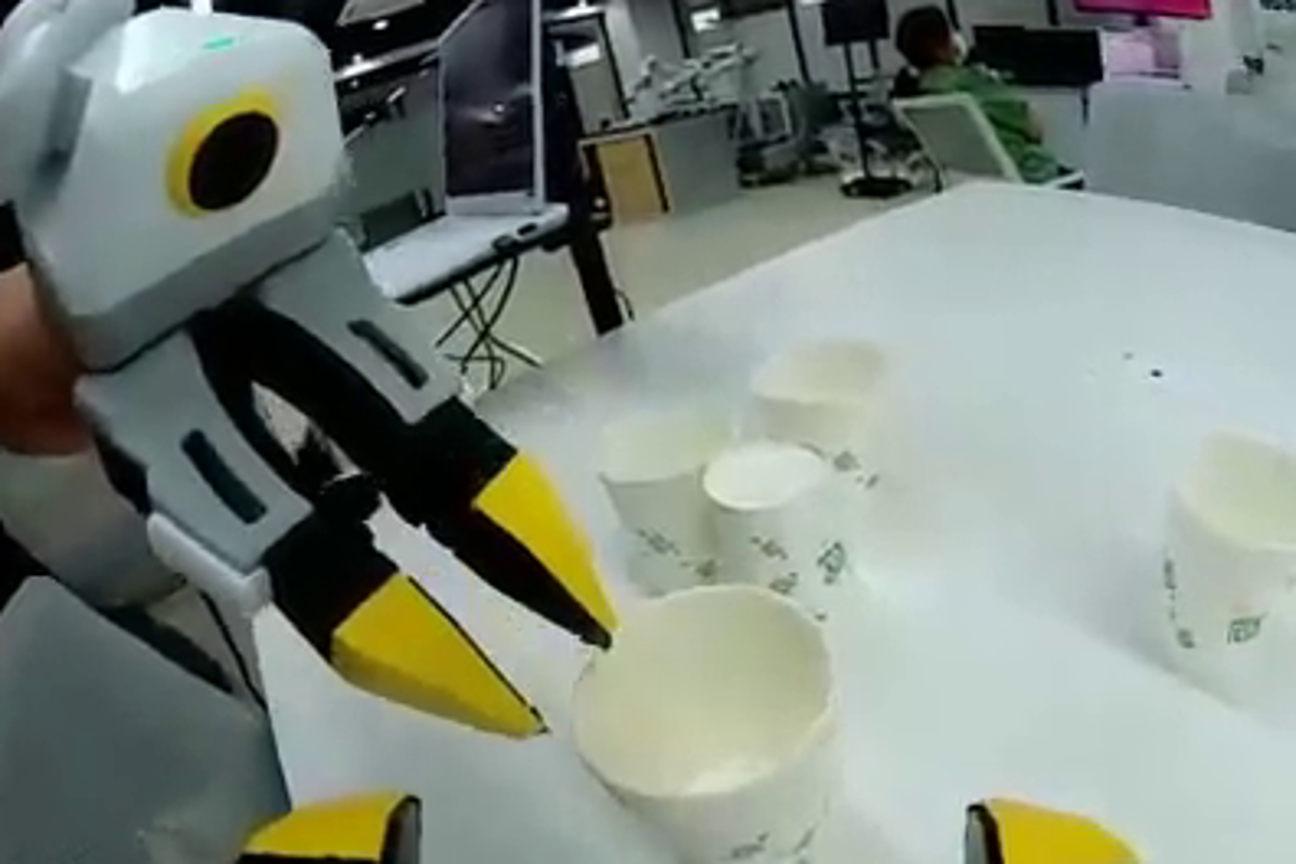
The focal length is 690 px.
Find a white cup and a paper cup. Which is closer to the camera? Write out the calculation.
White cup: at (708, 698), depth ≈ 21.3 cm
Paper cup: at (774, 492), depth ≈ 27.1 cm
Comparison: 21.3 < 27.1
Closer: white cup
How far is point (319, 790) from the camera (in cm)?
28.1
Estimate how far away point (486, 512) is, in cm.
16.3
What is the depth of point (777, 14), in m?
4.77
